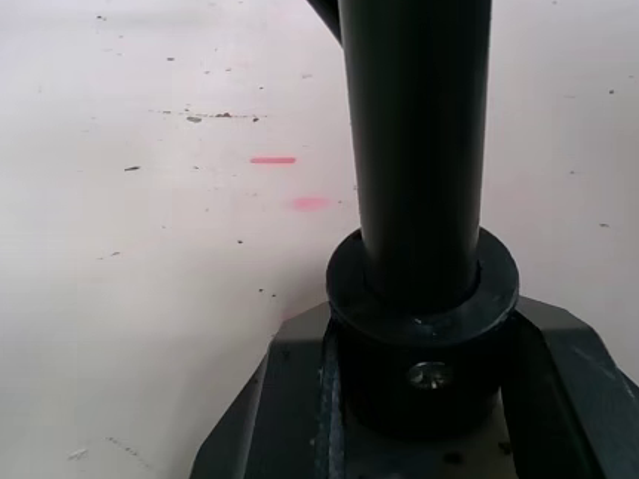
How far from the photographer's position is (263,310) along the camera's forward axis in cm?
11.5

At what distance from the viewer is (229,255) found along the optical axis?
0.126 meters

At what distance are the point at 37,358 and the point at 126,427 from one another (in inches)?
0.99

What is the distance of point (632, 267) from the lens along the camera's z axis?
11.6 cm

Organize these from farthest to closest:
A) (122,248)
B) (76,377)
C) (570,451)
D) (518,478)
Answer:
(122,248) > (76,377) > (518,478) > (570,451)

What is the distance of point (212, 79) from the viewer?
0.183 meters

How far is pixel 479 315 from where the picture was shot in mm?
77

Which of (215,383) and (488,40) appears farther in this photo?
(215,383)

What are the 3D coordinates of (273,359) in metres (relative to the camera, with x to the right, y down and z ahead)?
(-0.006, 0.016, 0.075)

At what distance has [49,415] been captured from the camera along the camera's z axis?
0.102 metres

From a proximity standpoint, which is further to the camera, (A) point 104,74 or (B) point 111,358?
(A) point 104,74

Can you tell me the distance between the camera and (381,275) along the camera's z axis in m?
0.078

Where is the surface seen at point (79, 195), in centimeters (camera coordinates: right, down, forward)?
(-5.8, -1.1, 14.7)

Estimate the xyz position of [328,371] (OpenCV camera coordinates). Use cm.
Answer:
(0.1, 1.7, 7.4)

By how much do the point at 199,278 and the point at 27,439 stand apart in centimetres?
4.2

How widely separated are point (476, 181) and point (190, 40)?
0.515 feet

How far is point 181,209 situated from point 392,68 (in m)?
0.087

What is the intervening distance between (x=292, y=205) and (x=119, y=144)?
0.056 metres

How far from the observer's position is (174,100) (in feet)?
0.575

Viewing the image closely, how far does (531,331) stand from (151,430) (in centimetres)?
6.3

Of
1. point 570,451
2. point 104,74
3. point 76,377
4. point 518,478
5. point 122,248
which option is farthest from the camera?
point 104,74

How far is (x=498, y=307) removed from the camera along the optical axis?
0.077m

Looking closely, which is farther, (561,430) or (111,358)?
(111,358)
